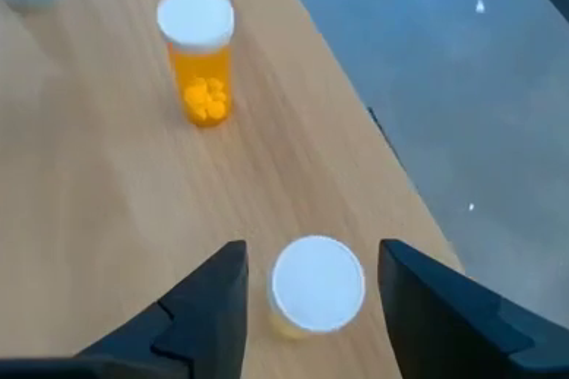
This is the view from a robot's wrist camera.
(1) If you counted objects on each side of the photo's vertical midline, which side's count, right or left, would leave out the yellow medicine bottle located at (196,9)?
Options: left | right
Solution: right
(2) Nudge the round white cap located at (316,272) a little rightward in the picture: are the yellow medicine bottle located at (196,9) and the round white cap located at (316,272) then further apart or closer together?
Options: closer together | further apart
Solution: further apart
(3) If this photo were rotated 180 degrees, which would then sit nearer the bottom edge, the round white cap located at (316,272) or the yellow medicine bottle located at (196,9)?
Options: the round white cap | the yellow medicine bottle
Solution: the yellow medicine bottle
